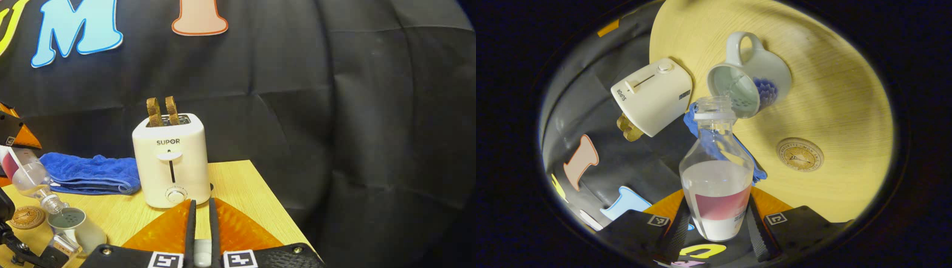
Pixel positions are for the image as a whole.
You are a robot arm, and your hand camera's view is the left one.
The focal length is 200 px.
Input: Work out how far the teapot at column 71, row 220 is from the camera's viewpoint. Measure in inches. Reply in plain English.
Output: The range from the camera to the teapot at column 71, row 220 is 6.1 inches.
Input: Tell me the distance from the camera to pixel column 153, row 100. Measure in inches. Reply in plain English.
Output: The camera is separated from pixel column 153, row 100 by 14.0 inches.
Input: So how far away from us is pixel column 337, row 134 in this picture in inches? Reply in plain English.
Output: As far as I can tell, pixel column 337, row 134 is 17.8 inches from the camera.
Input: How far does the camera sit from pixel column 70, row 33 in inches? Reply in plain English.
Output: Relative to the camera, pixel column 70, row 33 sits at a depth of 13.1 inches.
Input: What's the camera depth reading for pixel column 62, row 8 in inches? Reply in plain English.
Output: From the viewpoint of this photo, pixel column 62, row 8 is 11.6 inches away.
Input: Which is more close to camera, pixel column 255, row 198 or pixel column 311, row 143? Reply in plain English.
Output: Of pixel column 255, row 198 and pixel column 311, row 143, nearest the camera position is pixel column 255, row 198.
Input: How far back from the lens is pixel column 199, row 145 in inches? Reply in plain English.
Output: From where the picture was taken, pixel column 199, row 145 is about 12.0 inches away.
